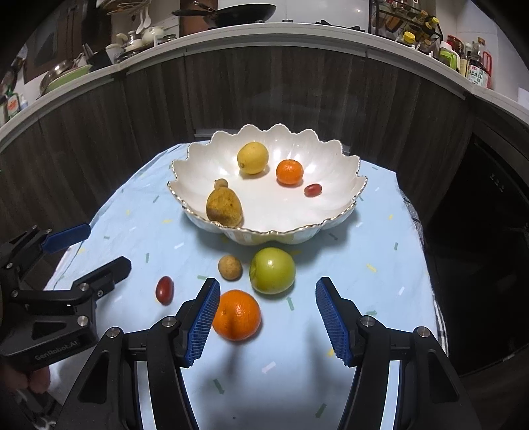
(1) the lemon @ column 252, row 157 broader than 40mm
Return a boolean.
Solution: true
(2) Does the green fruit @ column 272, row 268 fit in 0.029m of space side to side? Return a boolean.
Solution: false
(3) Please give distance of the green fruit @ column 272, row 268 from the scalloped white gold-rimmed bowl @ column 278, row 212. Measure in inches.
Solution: 4.7in
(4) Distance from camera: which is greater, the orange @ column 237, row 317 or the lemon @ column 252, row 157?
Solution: the lemon
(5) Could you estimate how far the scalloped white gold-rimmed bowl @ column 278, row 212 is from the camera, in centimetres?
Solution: 29.0cm
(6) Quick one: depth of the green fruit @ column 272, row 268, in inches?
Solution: 7.3in
